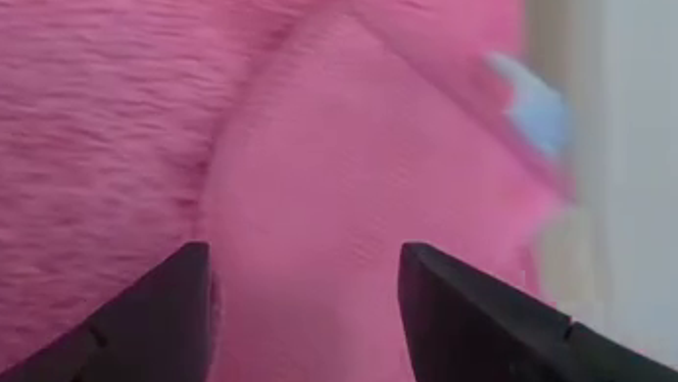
Operator: From this vantage point, how far off is the point at x=449, y=202 in m? No need to be exact.
Robot: 0.15 m
Operator: What's the depth to the point at x=316, y=191 in m? No need to be exact.
Robot: 0.13 m
Operator: At what distance from the camera does the point at x=445, y=8 appear in m? No need to be exact.
Robot: 0.16 m
Operator: Depth comparison between the point at x=36, y=79 and the point at x=345, y=320: which is farther?
Robot: the point at x=345, y=320
Operator: Report the depth value at the point at x=59, y=108. Use m. No need to be exact.
Robot: 0.11 m
Operator: Has the point at x=273, y=249 got more than 0.08 m of space between it and the camera?
Robot: yes
